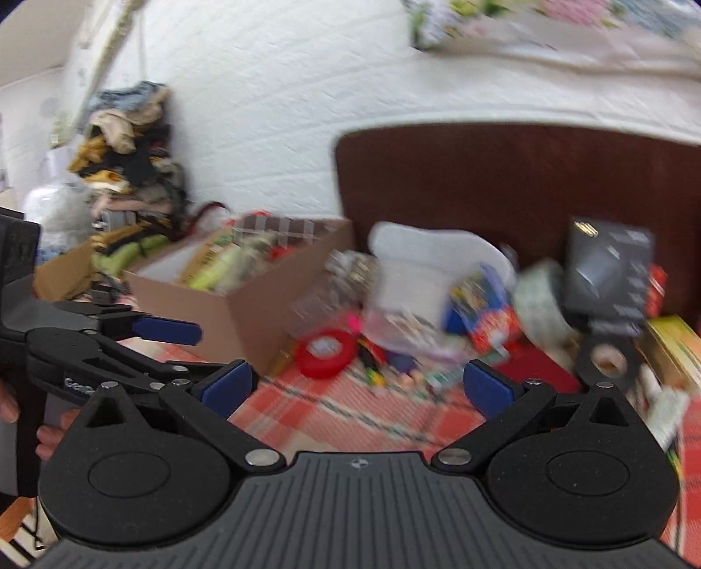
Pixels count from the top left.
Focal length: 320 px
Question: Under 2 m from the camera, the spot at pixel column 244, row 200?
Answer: yes

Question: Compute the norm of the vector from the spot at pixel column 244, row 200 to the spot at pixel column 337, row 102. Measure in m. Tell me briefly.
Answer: It's about 0.307 m.

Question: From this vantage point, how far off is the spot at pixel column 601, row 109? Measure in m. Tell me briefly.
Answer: 0.261 m from the camera.

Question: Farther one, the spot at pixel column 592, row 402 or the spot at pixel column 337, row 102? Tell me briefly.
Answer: The spot at pixel column 337, row 102 is the farther one.

